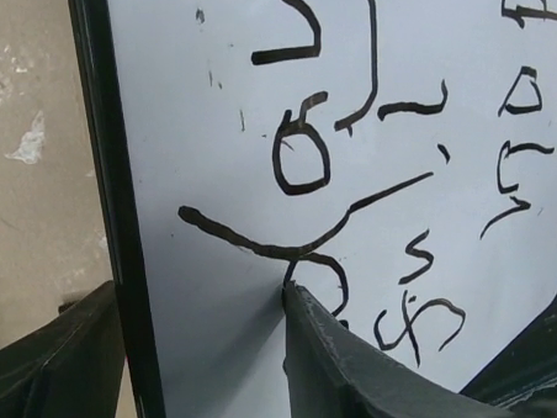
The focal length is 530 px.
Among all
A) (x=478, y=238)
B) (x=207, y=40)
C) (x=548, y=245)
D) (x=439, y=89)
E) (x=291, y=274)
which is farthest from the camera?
(x=548, y=245)

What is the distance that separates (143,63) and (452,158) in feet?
0.445

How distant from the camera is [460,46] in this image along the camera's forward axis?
186 millimetres

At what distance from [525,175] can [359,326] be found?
0.127 meters

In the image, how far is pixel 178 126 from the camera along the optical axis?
11.2 centimetres

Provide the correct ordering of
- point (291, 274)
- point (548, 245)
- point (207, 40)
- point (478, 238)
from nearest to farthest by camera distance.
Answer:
1. point (207, 40)
2. point (291, 274)
3. point (478, 238)
4. point (548, 245)

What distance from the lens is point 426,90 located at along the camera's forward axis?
17.8 centimetres

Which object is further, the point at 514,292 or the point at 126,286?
the point at 514,292

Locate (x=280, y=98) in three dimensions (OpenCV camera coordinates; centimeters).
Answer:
(0.0, -2.7, 13.1)

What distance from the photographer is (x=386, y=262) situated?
187 millimetres

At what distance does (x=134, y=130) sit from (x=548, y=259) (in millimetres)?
281

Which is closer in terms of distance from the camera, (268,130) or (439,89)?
(268,130)

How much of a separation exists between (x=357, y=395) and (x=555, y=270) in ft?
0.957

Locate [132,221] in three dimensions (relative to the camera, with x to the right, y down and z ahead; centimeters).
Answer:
(-3.1, 0.3, 11.0)

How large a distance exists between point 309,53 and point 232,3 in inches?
1.10

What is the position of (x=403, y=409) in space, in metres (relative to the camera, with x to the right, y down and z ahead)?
(0.017, 0.027, 0.073)

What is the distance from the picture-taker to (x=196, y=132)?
11.6cm

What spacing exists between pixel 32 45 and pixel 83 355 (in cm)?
21.3

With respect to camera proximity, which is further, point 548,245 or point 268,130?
point 548,245

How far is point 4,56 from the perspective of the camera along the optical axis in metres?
0.251

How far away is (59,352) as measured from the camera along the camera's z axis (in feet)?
0.292

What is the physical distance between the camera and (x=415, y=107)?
0.578 ft

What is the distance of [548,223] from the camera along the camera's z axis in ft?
0.979
